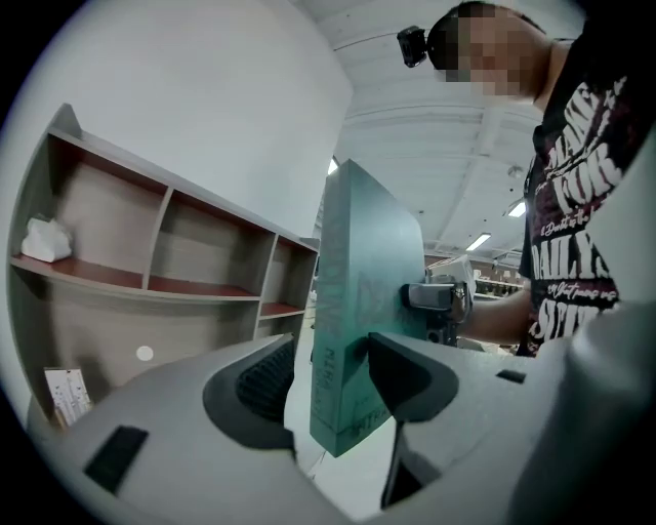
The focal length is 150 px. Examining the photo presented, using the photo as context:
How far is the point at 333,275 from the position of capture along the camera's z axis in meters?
0.111

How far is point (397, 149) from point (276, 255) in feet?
6.698

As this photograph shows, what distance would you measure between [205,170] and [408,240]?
1.751 feet

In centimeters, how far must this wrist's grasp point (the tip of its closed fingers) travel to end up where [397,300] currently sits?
6.9

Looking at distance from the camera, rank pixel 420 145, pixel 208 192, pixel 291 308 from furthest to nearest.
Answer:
pixel 420 145 → pixel 291 308 → pixel 208 192

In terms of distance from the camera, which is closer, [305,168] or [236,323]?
[236,323]

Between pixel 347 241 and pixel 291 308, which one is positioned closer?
pixel 347 241

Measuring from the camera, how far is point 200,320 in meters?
0.389

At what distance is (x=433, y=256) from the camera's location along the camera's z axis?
428.7 centimetres

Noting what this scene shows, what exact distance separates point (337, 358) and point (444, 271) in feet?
0.727

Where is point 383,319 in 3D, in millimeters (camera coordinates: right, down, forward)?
(47, 51, 125)

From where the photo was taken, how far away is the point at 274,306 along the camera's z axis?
0.609 metres

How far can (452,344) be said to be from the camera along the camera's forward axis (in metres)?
0.178

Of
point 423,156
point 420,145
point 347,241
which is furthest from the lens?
point 423,156

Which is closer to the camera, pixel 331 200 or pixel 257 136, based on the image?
pixel 331 200

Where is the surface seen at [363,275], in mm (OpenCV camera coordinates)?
(25, 11, 114)

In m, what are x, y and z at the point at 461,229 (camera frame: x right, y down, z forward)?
(3.118, -0.755, 2.955)

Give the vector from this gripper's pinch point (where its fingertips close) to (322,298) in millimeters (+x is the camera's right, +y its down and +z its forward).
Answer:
(-14, -25, 5)

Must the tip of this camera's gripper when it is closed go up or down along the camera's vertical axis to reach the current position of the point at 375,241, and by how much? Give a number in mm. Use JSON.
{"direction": "up", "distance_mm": 70}

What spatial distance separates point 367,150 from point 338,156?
44.3cm

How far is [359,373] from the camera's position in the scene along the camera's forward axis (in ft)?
0.323

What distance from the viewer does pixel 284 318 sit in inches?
27.25

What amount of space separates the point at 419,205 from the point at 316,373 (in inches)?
133.47

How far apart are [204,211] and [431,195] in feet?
10.071

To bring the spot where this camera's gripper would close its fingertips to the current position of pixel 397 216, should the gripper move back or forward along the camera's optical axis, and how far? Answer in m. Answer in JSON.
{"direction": "forward", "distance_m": 0.056}

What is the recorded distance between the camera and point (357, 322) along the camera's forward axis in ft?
0.341

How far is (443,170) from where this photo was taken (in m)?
1.693
